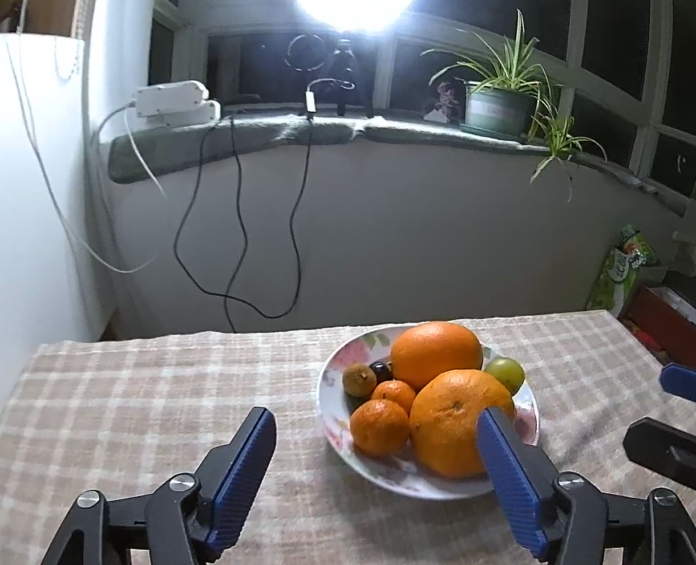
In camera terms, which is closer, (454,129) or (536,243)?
(454,129)

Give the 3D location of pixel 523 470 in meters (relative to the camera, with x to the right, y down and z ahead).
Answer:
(0.046, 0.048, 0.074)

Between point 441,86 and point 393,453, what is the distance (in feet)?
4.299

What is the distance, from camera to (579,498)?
58mm

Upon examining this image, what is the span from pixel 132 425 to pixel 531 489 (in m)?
0.297

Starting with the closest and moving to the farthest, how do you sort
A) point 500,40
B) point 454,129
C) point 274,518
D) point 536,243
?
1. point 274,518
2. point 454,129
3. point 536,243
4. point 500,40

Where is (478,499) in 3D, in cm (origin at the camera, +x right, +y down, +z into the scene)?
(9.2, 15.4, 20.3)

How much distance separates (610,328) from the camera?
40.4 centimetres

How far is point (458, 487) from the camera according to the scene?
18.7cm

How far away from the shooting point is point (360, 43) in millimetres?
1094

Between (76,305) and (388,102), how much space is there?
1.196 meters

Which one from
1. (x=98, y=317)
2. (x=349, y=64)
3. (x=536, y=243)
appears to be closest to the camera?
(x=98, y=317)

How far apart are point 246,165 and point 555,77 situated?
1485mm

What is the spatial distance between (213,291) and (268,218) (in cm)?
16.8

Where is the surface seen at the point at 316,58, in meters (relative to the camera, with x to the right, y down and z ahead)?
(-0.132, -0.843, 1.121)

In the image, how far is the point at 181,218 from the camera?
0.534 metres

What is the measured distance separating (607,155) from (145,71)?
2072mm

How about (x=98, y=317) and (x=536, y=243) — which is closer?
(x=98, y=317)

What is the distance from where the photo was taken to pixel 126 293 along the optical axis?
585 millimetres

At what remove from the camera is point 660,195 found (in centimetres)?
70.1

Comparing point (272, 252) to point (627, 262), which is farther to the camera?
point (627, 262)

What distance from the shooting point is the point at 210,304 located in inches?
24.29

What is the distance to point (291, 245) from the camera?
0.608 meters
